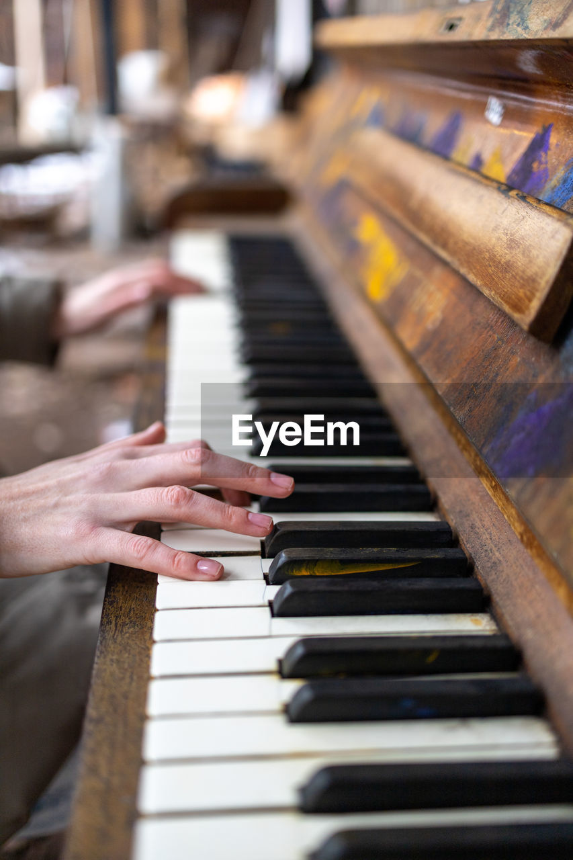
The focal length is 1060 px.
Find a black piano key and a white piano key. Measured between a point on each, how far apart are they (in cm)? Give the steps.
Black piano key: at (412, 699), depth ~ 39.1 cm
White piano key: at (282, 777), depth ~ 37.0 cm
Offset in the image plane ~ 5.3 cm
Depth offset = 39.1 - 37.0 = 2.1 cm
Straight-line distance = sqrt(offset in the image plane**2 + depth offset**2) = sqrt(5.3**2 + 2.1**2) = 5.7 cm
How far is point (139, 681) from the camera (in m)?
0.404
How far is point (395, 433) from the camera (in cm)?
57.9
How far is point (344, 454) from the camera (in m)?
0.560
